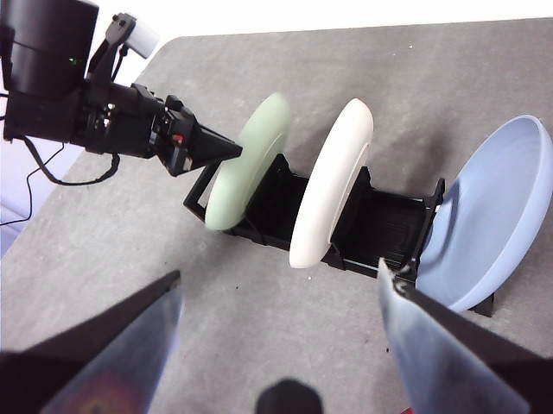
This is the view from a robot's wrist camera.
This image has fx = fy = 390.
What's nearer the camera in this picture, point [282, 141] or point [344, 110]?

point [344, 110]

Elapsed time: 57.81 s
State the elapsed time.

The elapsed time is 57.81 s.

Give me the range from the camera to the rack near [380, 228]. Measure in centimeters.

49.1

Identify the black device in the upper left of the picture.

A robot arm with a gripper.

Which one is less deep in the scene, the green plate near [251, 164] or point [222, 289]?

green plate near [251, 164]

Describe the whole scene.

A black rack on a grey surface holds three upright plates: a pale green one, a white one and a light blue one. A black robot gripper reaches in from the upper left, close to the green plate. Blurred gripper fingers show at the bottom of the picture.

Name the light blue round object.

A plate.

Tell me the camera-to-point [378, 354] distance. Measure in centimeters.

42.5

